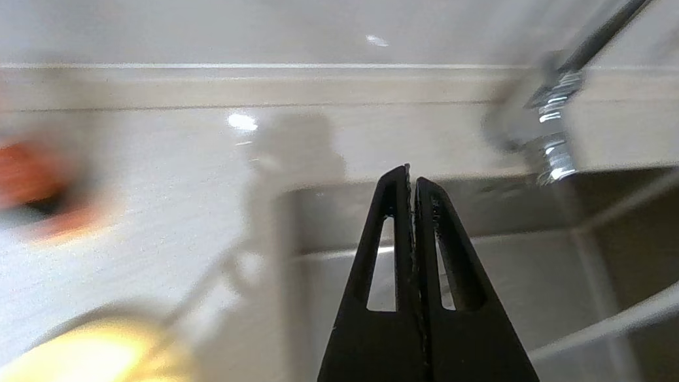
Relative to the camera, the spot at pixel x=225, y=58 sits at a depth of 37.4 cm.
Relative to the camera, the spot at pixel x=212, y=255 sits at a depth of 35.6 cm.
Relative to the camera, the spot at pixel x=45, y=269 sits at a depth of 33.4 cm.
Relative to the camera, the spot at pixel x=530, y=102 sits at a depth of 39.1 cm.
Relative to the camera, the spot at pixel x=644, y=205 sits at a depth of 53.2 cm.
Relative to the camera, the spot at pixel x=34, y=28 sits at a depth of 32.5 cm.
